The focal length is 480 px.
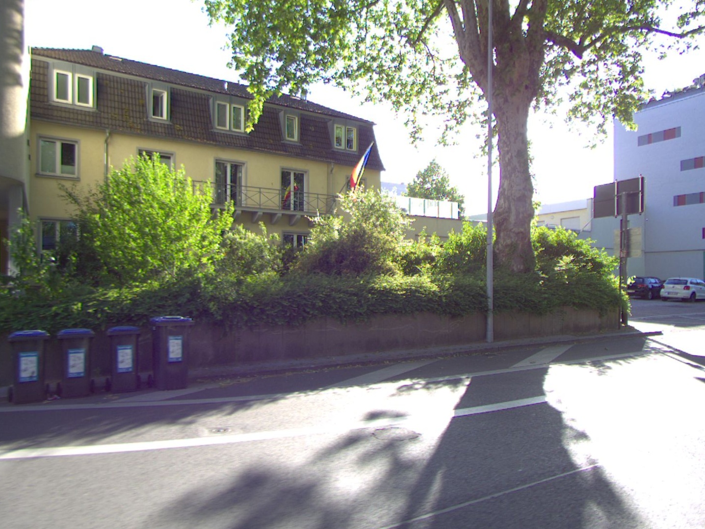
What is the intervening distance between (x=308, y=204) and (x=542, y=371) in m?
19.1

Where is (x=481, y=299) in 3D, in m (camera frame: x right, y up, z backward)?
(3.24, -0.85, -12.44)

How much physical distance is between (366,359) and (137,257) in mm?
5235

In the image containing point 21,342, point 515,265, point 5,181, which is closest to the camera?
point 21,342

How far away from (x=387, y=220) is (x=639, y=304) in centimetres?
1712

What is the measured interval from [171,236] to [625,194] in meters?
16.2

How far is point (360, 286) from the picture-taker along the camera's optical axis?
10983 millimetres

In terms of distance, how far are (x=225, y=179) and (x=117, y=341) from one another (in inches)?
704

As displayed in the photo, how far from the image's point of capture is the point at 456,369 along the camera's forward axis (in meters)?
8.84

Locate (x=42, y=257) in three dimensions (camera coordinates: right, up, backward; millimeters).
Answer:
(-4851, 105, -7257)

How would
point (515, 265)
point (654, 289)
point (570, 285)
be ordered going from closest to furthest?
1. point (570, 285)
2. point (515, 265)
3. point (654, 289)

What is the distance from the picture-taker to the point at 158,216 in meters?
8.50

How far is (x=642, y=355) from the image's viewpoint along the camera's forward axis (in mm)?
10615

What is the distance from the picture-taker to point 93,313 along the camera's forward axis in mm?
7585

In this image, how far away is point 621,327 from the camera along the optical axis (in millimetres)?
15514

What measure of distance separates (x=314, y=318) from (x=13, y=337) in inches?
206

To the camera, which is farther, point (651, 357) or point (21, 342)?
point (651, 357)

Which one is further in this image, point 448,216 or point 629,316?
point 448,216

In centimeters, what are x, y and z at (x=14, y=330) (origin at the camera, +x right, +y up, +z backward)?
(-508, -94, -692)

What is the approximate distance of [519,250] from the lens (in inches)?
610

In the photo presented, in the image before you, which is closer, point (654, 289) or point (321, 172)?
point (321, 172)

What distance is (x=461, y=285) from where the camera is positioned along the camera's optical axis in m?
12.6

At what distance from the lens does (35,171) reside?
62.5 feet
